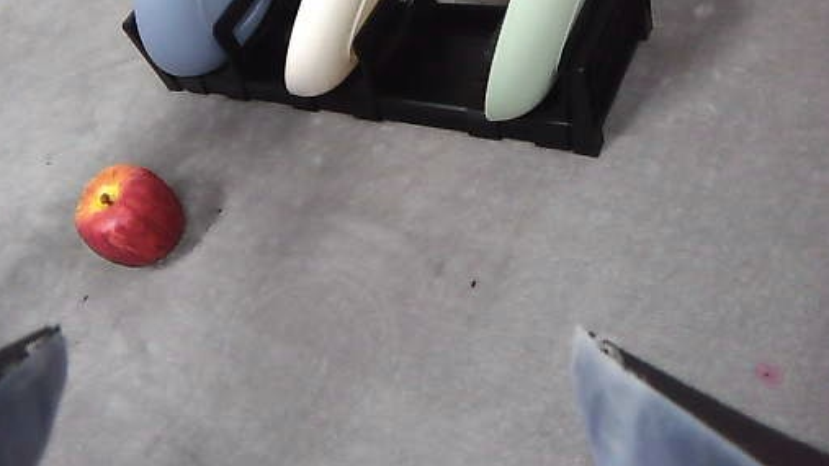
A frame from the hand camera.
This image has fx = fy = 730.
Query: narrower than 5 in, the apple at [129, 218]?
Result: yes
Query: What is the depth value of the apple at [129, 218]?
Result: 51.4 cm.
